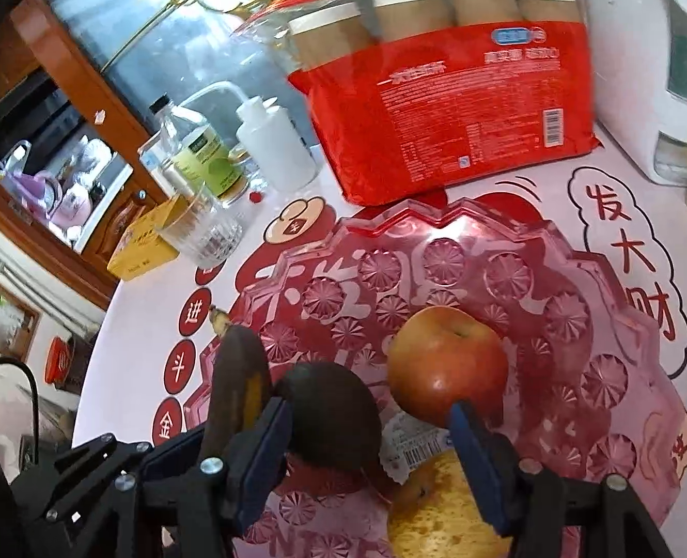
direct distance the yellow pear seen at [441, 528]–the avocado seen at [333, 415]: 0.071 m
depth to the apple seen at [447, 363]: 0.141 m
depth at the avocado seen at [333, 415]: 0.134 m
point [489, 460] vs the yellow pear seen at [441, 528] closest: Point [489, 460]
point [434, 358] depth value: 0.144 m
